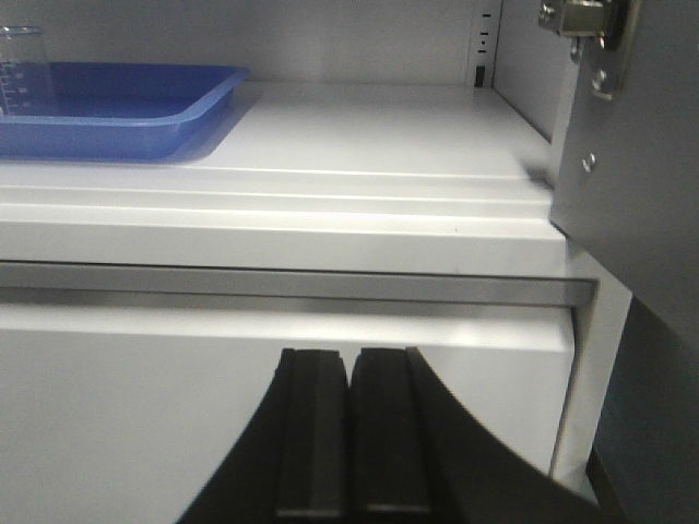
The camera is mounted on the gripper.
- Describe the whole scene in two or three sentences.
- The view looks into a pale cabinet, with a blue tray and a clear container at the left of its shelf. A grey panel with metal hardware stands on the right. Two dark gripper fingers reach in from the bottom of the photo.
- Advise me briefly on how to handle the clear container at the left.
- Grip it gently and keep it upright.
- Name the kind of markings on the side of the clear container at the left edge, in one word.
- Graduations
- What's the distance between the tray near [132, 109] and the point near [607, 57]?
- 44.9 cm
